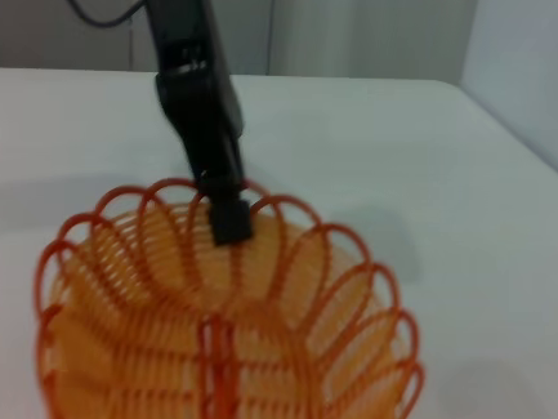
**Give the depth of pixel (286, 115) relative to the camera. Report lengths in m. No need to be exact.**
0.72

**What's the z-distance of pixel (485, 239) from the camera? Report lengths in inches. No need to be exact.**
22

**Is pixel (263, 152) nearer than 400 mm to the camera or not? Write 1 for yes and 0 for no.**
0

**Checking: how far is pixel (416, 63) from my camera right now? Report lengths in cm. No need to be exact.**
119

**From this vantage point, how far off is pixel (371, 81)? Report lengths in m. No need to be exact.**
0.83

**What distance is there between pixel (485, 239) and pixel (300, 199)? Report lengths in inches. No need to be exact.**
5

